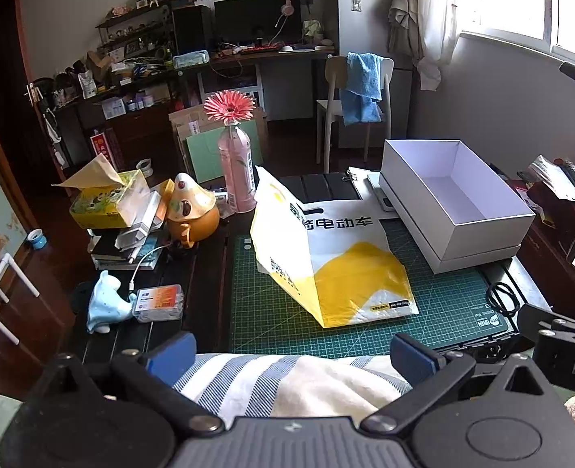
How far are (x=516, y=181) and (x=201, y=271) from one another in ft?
3.109

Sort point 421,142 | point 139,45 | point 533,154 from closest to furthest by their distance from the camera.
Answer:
point 421,142
point 533,154
point 139,45

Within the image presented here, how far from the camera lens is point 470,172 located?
599 mm

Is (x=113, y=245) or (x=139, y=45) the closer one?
(x=113, y=245)

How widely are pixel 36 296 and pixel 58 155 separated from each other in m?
1.199

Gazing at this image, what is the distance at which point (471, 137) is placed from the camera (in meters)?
1.267

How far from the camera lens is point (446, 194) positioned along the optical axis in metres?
0.636

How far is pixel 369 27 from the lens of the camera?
1.441m

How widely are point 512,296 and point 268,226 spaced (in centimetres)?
44.6

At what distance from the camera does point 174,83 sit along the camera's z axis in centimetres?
175.2

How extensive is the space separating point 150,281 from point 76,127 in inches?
92.48

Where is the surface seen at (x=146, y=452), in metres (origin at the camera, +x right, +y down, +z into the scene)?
(-0.028, 0.041, 0.042)

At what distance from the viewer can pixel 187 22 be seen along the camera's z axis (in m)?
1.445

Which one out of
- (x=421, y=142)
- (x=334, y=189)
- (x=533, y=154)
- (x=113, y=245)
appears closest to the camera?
(x=113, y=245)

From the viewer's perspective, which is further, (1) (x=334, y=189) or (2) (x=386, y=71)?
(2) (x=386, y=71)

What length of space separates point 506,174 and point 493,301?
3.213 feet

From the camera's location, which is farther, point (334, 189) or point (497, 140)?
point (497, 140)

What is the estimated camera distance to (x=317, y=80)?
2.012 metres

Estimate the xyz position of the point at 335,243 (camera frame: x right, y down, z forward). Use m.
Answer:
(0.089, 0.016, 0.554)

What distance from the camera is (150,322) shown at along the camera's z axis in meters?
0.435

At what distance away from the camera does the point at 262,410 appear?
188 millimetres

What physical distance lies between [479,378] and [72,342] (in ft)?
1.854

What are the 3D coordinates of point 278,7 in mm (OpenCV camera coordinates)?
(-73, -1606, 1679)
